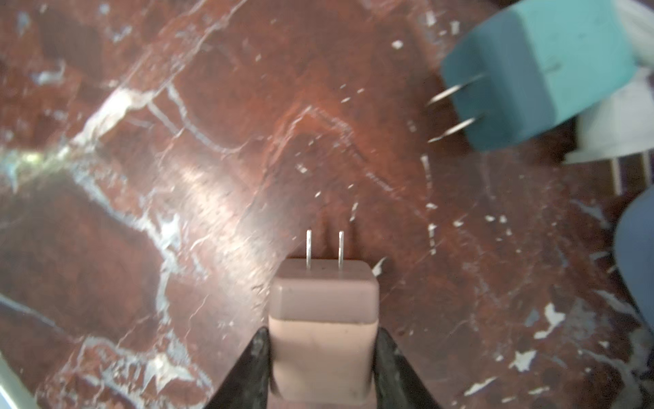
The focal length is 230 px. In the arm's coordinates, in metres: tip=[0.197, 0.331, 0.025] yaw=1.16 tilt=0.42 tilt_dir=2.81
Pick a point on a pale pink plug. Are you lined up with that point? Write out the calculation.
Pale pink plug: at (324, 304)
Spot straight below the gripper: (315, 338)
Gap right in the image ≈ 0.004 m
Gap up in the image ≈ 0.018 m
Image right, in the arm's axes = (cos(yaw), sin(yaw)) = (cos(1.16), sin(1.16)) = (0.399, 0.917)
Image up, in the arm's axes = (-sin(yaw), cos(yaw)) = (-0.917, 0.399)
Move = gap right * image right + gap up * image up = 0.004 * (0.399, 0.917) + 0.018 * (-0.917, 0.399) = (-0.015, 0.011) m
New position = tip + move = (0.197, 0.331) + (-0.015, 0.011) = (0.182, 0.342) m
Length of the move = sqrt((-0.015)^2 + 0.011^2) = 0.019 m
Lined up (within 0.02 m)? 0.019 < 0.02, so yes
